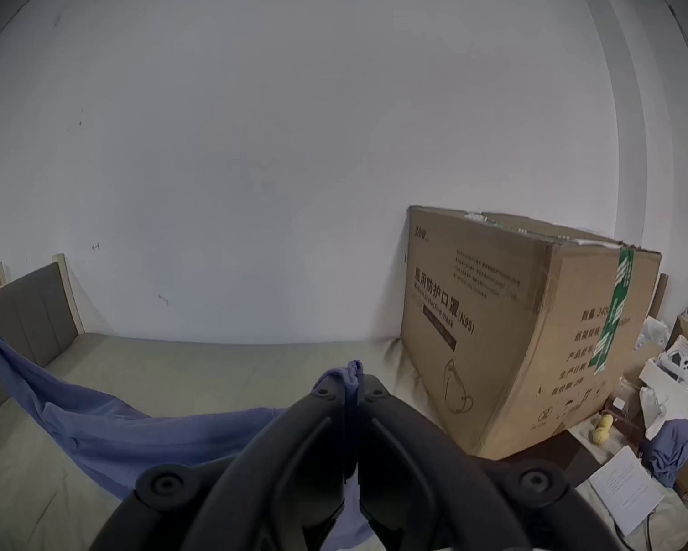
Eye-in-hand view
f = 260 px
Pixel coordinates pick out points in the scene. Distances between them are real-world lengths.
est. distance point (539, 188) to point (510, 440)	98 cm
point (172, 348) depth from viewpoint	83 cm
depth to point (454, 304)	56 cm
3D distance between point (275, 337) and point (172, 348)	41 cm
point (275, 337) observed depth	95 cm
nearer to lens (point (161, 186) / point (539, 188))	point (161, 186)
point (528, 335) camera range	32 cm
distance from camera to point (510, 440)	40 cm
